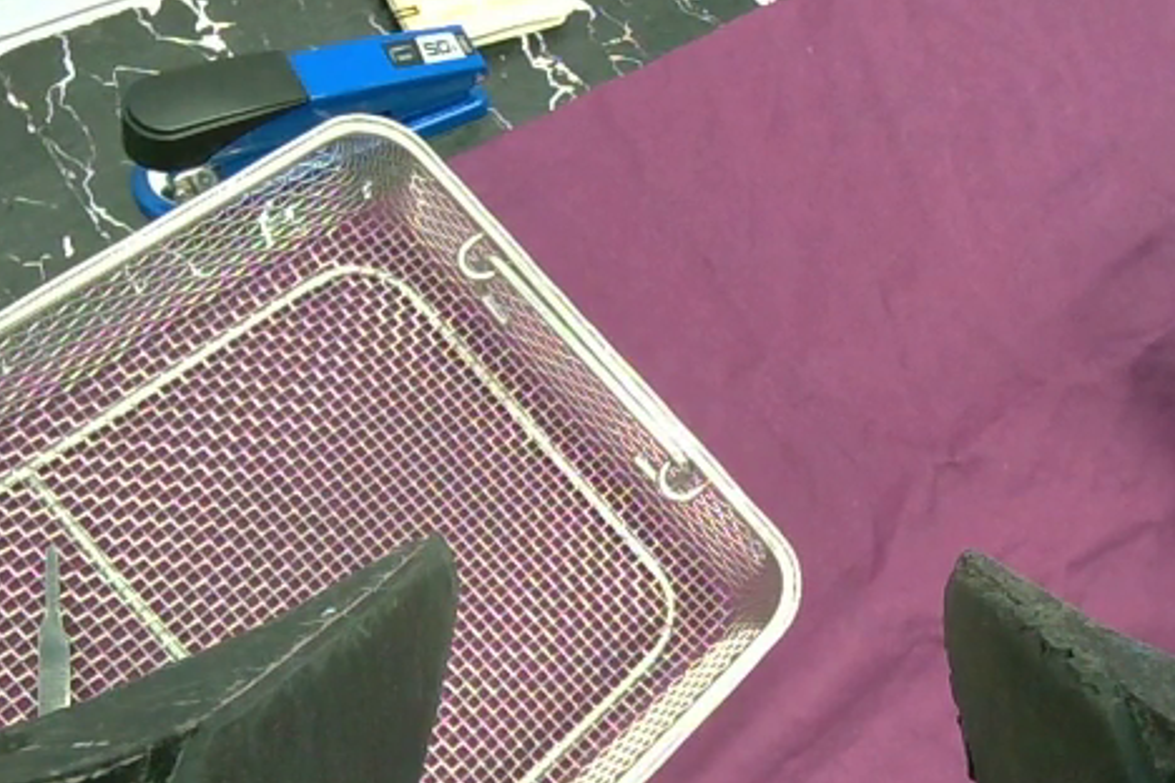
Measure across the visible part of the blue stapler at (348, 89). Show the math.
True size ≈ 14.4 cm
Endpoints: (127, 154), (476, 52)
Apparent size = sqrt((476 - 127)^2 + (154 - 52)^2) = 364 px
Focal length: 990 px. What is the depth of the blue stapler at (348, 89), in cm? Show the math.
Depth = focal length * true size / apparent size = 990 * 14.4 / 364 = 39.2 cm
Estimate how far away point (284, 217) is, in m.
0.377
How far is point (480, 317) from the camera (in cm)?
41.2
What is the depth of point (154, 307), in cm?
36.2
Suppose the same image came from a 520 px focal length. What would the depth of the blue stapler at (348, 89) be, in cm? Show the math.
Depth = focal length * true size / apparent size = 520 * 14.4 / 364 = 20.6 cm
